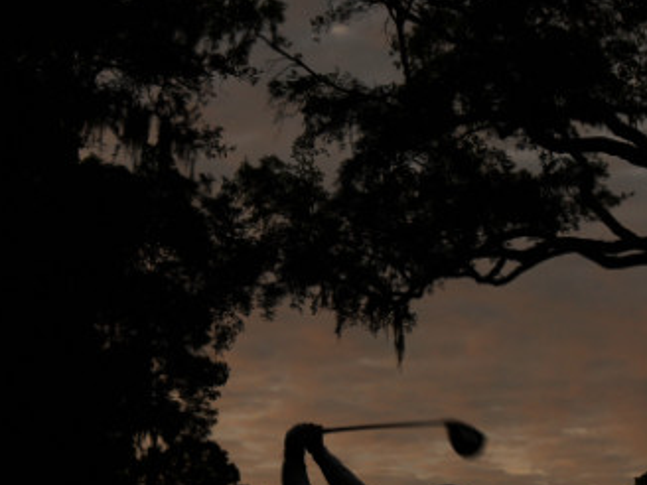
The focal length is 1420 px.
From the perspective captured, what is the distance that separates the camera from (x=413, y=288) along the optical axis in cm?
2346

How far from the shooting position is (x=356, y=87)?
2334 cm

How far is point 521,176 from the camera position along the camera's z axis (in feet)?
76.3

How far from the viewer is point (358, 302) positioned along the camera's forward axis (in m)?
23.5

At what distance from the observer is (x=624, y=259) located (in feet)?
76.3

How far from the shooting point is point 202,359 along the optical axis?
2350 centimetres

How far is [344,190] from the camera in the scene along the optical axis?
23115 mm
